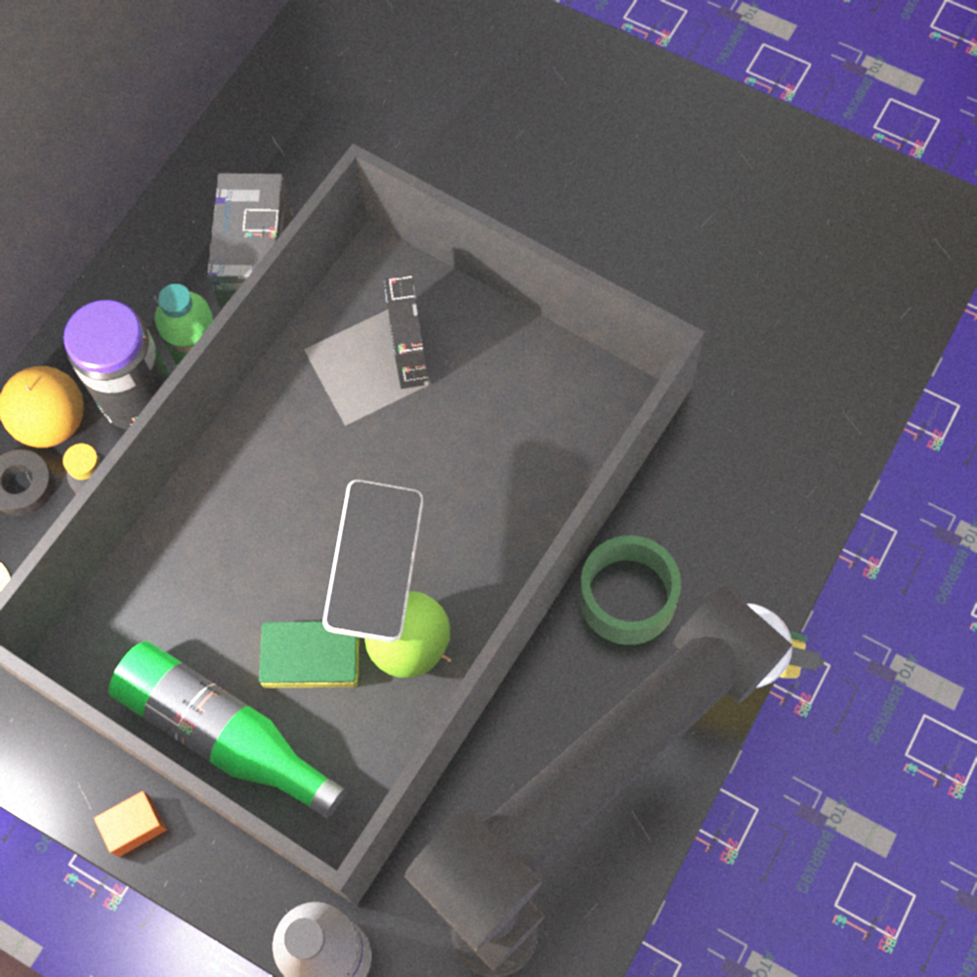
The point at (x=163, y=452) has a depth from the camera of 1.42 m.
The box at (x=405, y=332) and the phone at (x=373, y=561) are 0.24 m apart.
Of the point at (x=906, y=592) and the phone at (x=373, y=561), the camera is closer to the phone at (x=373, y=561).
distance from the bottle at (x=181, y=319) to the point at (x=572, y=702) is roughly 0.52 m
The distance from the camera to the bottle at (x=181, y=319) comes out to 1.41 m.
